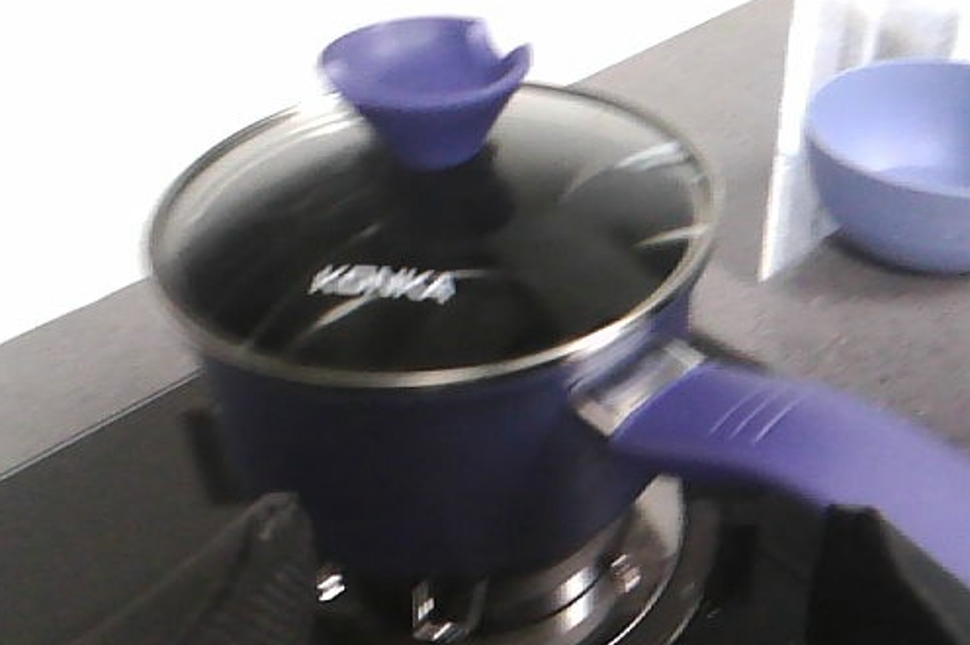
1. Depth check: which is nearer the camera, the blue bowl or the blue cupped knob?
blue cupped knob
2. I'd like to know the distance between the pot lid at (325, 255) and the blue bowl at (947, 165). Give it in cm. Digits only.
41.9
3. Work out how long the pot lid at (325, 255) is. Give it in cm. Digits only.
16.5
4. the depth at the pot lid at (325, 255)? Give it in cm. Digits only.
26.5
